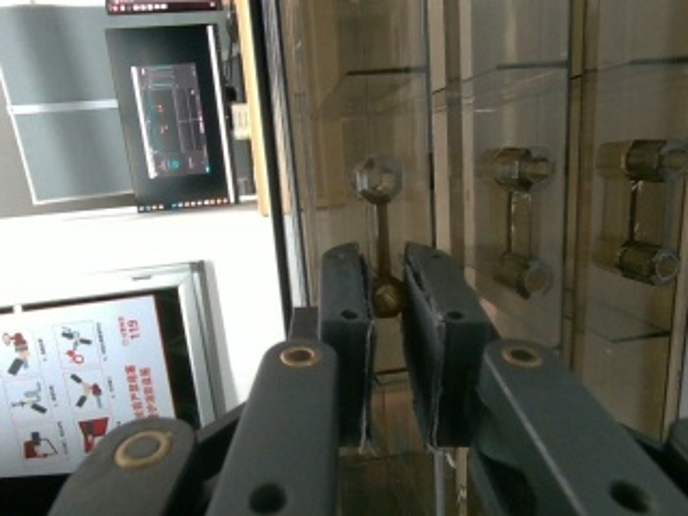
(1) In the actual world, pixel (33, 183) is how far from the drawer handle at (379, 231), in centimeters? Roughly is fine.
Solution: approximately 196 centimeters
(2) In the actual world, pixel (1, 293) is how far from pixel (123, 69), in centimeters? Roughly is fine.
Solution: approximately 79 centimeters
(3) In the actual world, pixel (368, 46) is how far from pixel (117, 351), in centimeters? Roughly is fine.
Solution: approximately 140 centimeters
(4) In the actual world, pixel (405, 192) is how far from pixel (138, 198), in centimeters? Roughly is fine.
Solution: approximately 171 centimeters
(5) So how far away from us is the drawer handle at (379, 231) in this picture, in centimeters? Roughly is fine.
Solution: approximately 9 centimeters
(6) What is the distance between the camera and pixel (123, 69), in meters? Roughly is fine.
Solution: approximately 1.50 meters
